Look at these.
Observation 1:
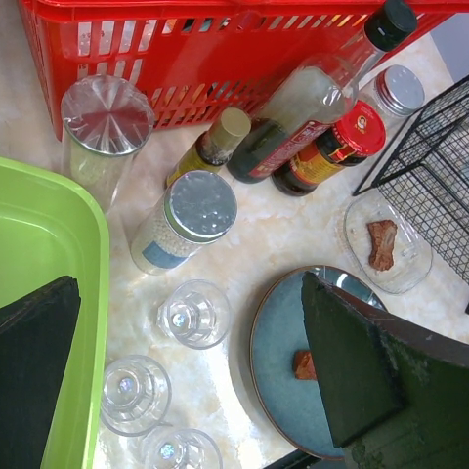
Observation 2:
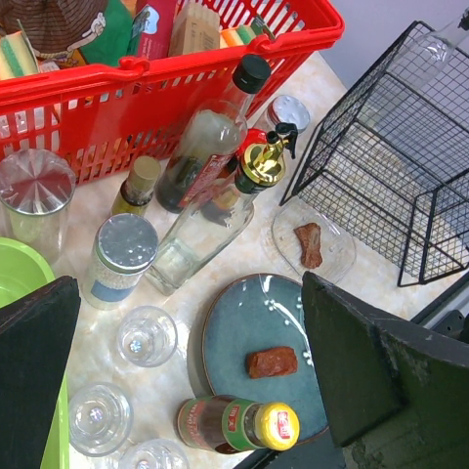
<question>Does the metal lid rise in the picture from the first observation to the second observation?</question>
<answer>no</answer>
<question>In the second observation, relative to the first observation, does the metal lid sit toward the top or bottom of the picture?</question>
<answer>bottom</answer>
